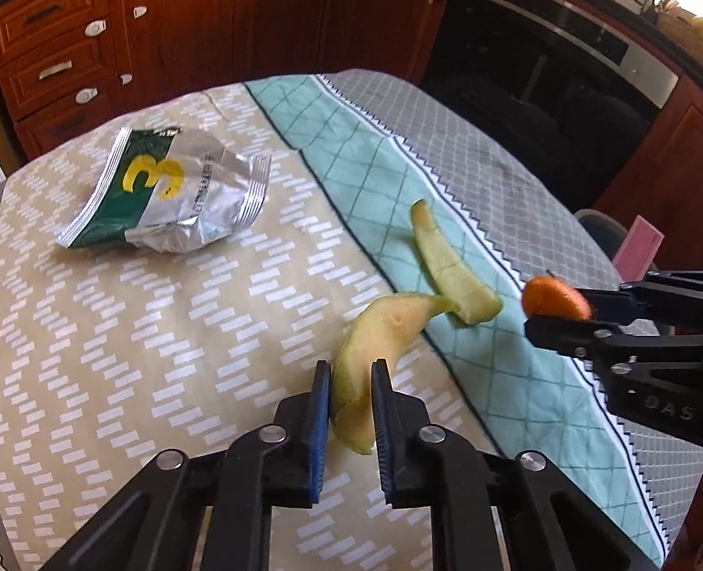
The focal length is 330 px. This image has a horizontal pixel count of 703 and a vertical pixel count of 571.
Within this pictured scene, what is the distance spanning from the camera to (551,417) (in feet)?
0.502

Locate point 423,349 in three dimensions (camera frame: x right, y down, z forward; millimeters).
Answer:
(37, 33, 167)

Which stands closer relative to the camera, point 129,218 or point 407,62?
point 129,218

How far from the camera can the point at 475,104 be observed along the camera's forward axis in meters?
0.734

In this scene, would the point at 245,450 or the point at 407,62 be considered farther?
the point at 407,62

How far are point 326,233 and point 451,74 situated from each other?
2.682ft

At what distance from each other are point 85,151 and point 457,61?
2.810 ft

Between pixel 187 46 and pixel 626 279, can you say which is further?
pixel 187 46

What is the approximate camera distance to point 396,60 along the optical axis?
86.7 centimetres

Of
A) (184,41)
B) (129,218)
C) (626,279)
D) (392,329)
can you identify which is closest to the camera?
(392,329)

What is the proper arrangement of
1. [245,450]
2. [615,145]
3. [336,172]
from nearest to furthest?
[245,450] < [336,172] < [615,145]

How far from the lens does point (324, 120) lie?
0.265 m

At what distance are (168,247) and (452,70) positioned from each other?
87.9 cm

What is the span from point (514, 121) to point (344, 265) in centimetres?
72.4

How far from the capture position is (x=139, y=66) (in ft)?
2.367

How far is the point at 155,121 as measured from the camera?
0.230m

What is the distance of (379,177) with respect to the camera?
0.231 m

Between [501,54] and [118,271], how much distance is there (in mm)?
844

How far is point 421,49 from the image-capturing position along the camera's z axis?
0.766 meters

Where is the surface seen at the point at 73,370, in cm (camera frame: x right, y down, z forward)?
(-14.4, 4.4, 12.4)

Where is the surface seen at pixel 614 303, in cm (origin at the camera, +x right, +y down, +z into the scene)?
(13.9, 0.9, 13.5)

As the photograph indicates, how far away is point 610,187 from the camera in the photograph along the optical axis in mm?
516

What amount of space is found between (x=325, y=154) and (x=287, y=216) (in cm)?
6.8
